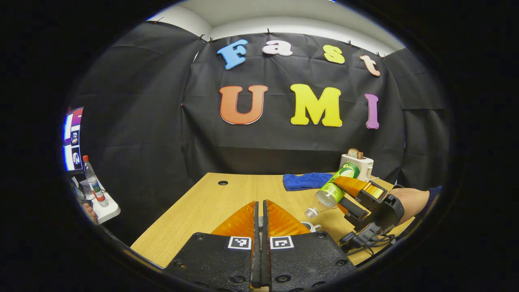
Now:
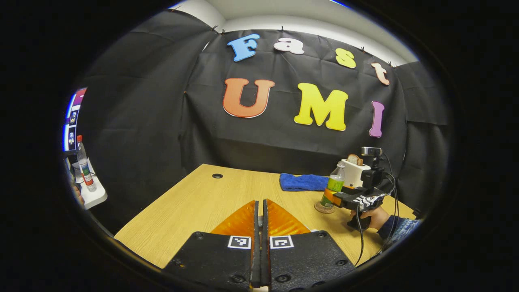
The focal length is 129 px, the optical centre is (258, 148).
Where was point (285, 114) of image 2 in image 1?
[281, 116]
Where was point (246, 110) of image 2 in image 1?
[243, 117]
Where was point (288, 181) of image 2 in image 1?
[291, 181]
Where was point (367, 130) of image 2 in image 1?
[364, 123]
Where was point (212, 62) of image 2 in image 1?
[204, 72]
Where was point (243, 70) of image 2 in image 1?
[235, 78]
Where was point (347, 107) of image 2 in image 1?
[341, 103]
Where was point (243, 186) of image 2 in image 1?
[249, 190]
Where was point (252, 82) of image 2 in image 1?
[246, 89]
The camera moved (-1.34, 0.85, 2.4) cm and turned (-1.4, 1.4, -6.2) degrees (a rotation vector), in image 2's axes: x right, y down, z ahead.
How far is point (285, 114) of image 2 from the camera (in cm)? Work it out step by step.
Same point in image 1: (281, 116)
Lens distortion: too large to triangulate
Depth by eye ~ 70.8 cm
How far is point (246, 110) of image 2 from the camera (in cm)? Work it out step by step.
Same point in image 1: (243, 117)
Lens distortion: too large to triangulate
Depth by eye ~ 72.1 cm
